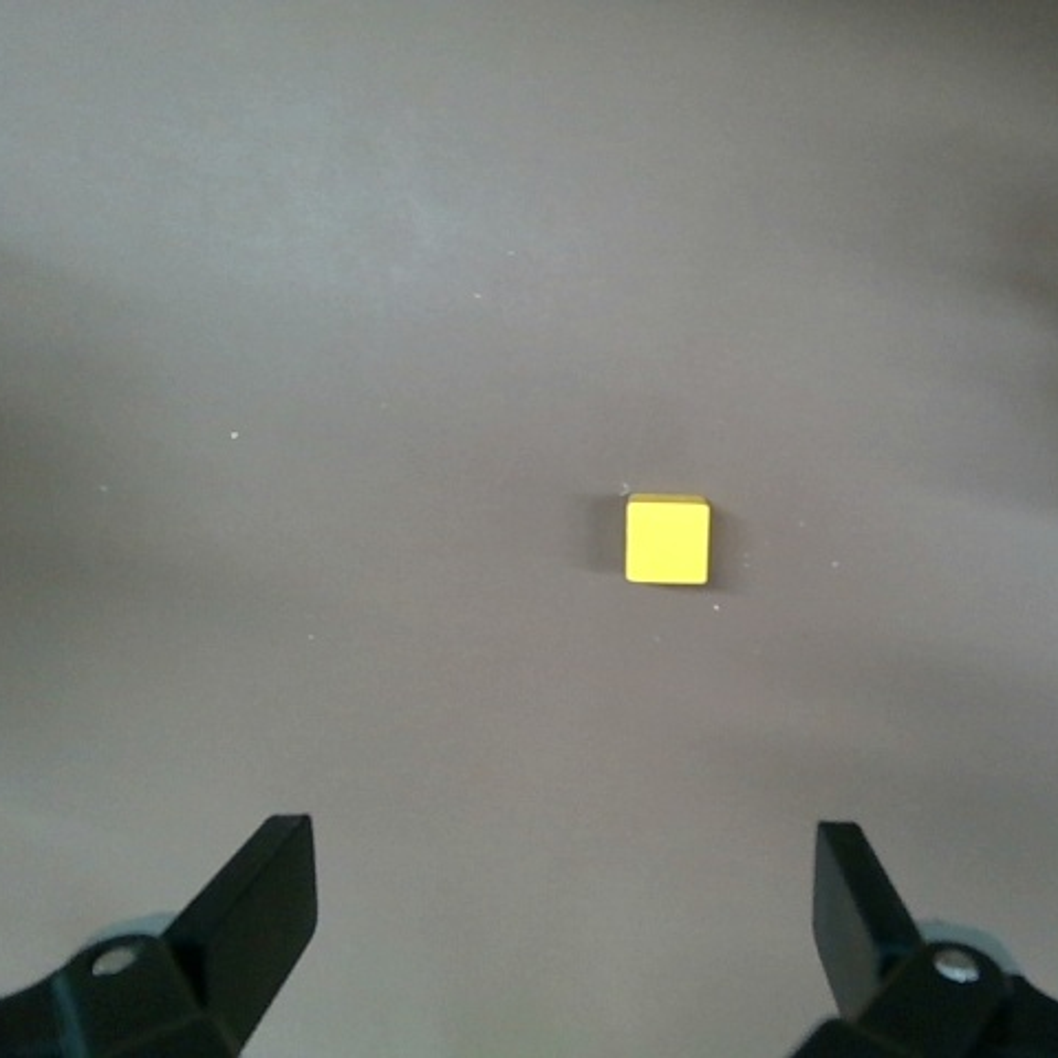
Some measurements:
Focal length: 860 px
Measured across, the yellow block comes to 5.0 cm.
